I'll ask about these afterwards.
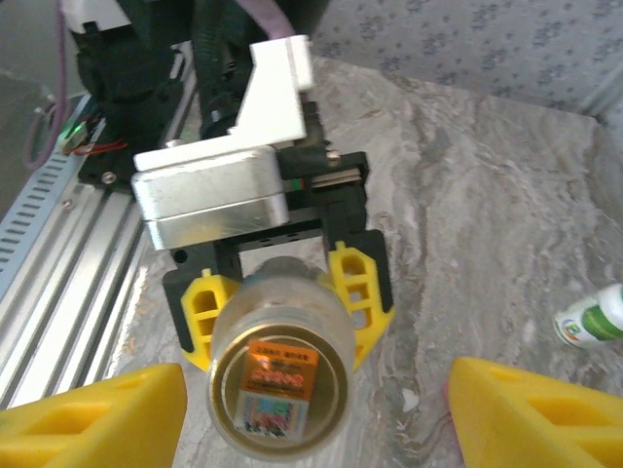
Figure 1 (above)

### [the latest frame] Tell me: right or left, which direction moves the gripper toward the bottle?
right

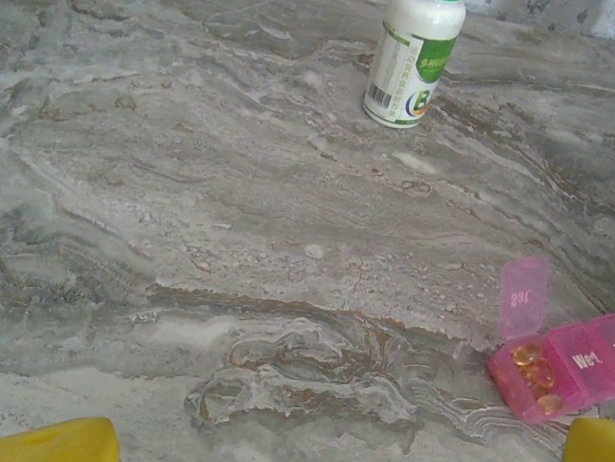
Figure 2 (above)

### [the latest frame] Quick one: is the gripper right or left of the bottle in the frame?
left

